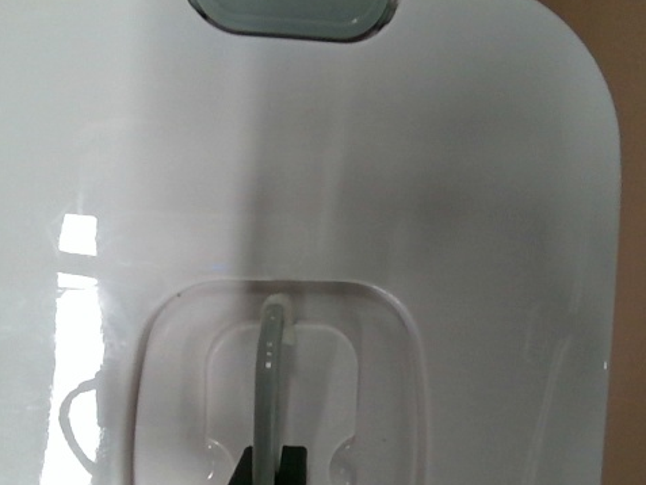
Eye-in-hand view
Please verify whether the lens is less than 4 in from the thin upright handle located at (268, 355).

No.

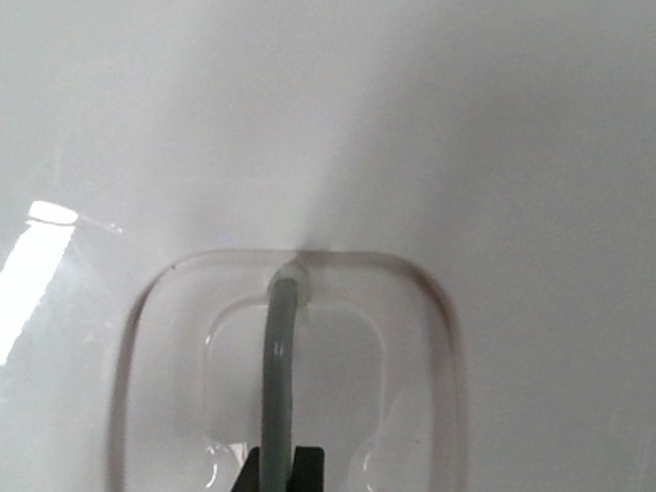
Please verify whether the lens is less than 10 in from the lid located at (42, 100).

Yes.

